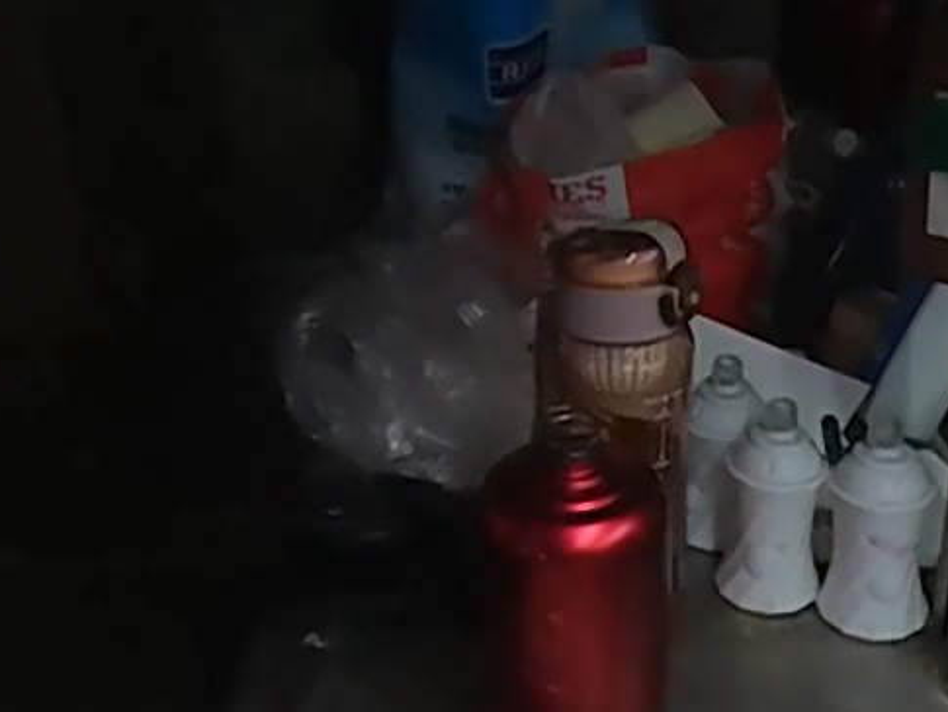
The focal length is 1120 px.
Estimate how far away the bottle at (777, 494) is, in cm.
63.0
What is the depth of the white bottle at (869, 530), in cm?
60.4
